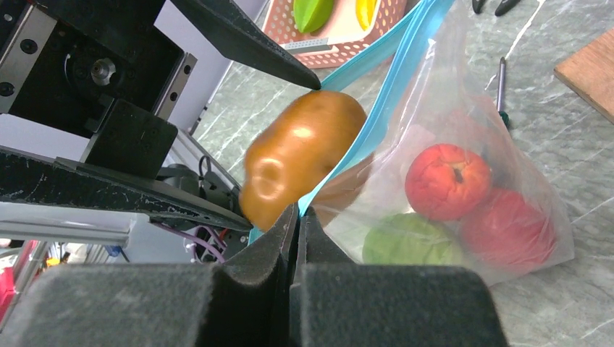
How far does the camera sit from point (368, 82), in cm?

46.1 centimetres

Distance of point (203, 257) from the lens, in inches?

21.8 inches

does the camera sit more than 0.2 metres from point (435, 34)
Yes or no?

no

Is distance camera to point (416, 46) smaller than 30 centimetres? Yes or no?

yes

